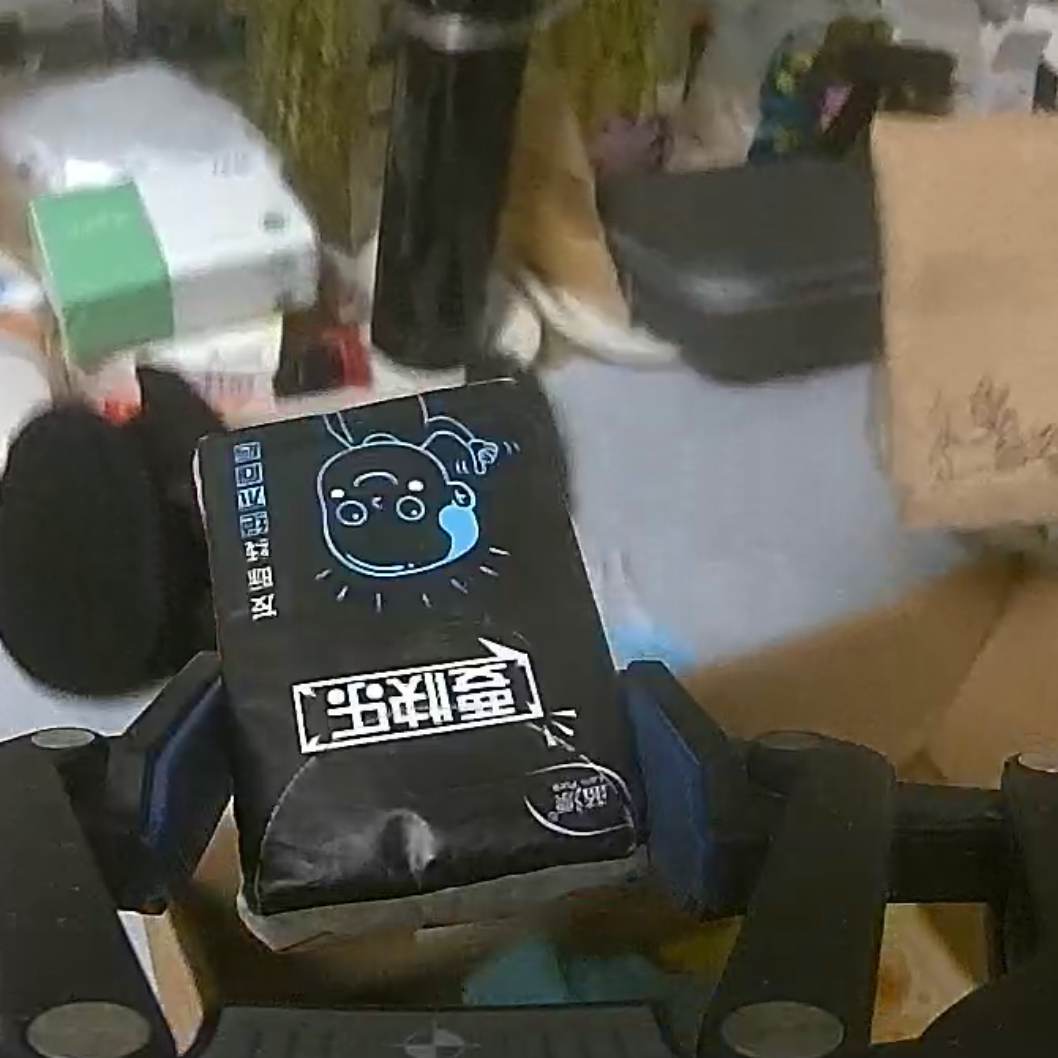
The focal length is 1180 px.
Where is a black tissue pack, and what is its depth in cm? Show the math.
Position in the image: (428, 747)
Endpoints: (227, 688), (602, 631)
Size in the image = √((602 − 227)² + (688 − 631)²) = 379 px
Actual size ≈ 4.5 cm
Depth = focal length × actual size ÷ size in the image = 1180 × 4.5 ÷ 379 = 14.0 cm
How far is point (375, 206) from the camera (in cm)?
72.2
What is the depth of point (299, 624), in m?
0.138
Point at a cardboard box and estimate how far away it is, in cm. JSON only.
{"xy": [990, 662], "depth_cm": 32.6}
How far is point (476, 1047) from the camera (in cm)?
6.0
